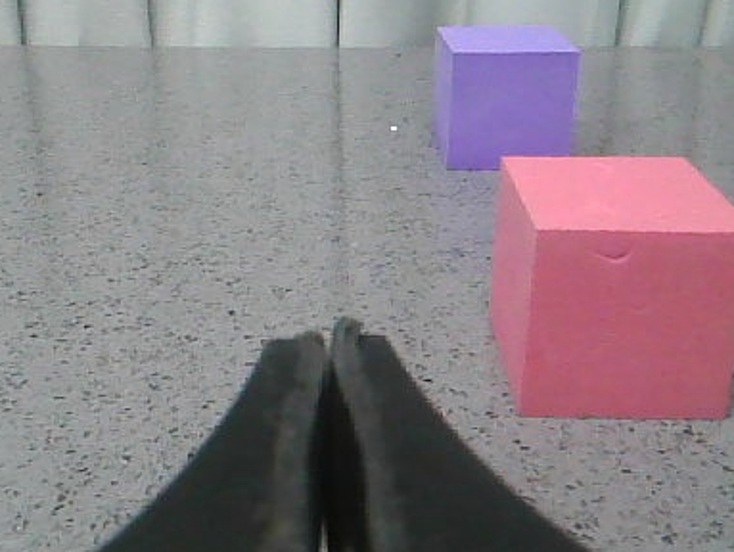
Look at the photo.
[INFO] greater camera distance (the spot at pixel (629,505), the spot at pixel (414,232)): the spot at pixel (414,232)
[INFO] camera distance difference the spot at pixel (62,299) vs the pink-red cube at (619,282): 3.1 in
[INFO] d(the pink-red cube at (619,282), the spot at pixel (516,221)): 1.5 in
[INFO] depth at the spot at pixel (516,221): 11.3 in
